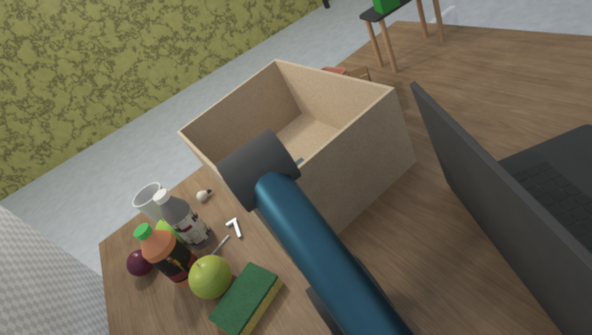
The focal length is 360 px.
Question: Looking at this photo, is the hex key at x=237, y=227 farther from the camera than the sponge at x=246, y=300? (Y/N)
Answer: Y

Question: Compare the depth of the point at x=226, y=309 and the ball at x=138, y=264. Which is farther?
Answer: ball at x=138, y=264

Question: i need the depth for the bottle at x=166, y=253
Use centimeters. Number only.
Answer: 65.1

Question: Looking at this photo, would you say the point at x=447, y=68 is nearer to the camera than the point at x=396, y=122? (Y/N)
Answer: N

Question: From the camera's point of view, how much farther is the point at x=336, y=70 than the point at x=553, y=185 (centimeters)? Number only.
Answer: 52.0

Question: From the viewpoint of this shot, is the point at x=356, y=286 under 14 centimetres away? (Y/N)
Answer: N

